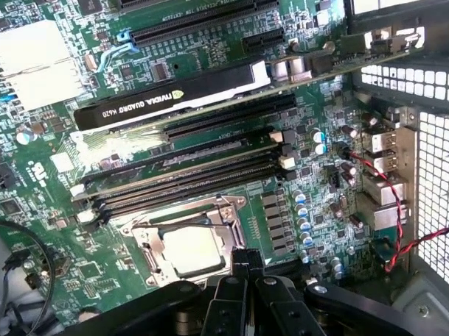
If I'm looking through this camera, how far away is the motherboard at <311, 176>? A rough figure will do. I'd say 225 millimeters.
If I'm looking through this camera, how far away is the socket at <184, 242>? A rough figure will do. I'd say 231 millimeters.
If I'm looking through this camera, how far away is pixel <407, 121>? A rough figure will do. I'd say 184 millimeters.
